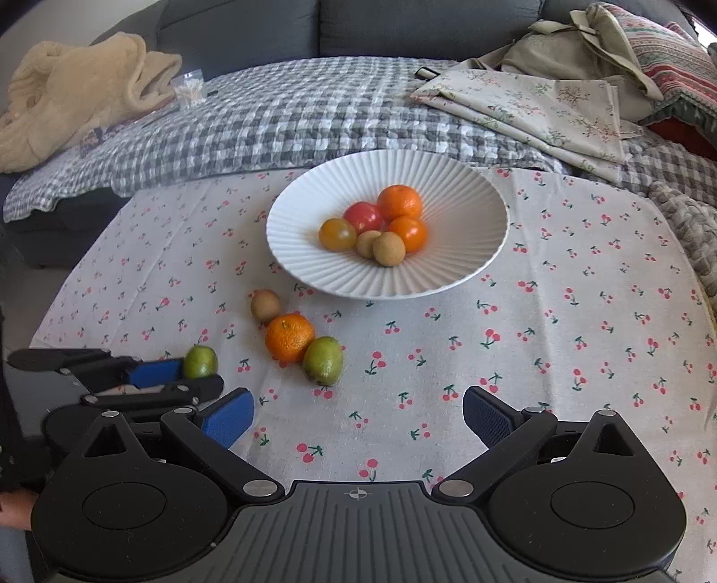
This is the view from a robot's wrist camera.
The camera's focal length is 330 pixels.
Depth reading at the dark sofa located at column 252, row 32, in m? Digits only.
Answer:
0.672
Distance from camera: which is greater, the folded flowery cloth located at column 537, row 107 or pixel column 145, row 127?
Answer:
pixel column 145, row 127
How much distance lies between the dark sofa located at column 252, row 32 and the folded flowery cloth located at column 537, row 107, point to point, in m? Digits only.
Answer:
0.803
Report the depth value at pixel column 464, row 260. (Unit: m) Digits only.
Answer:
0.246
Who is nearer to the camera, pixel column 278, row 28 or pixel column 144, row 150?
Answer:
pixel column 144, row 150
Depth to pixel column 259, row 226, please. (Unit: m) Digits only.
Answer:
0.353
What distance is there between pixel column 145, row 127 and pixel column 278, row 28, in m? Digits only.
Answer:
0.465
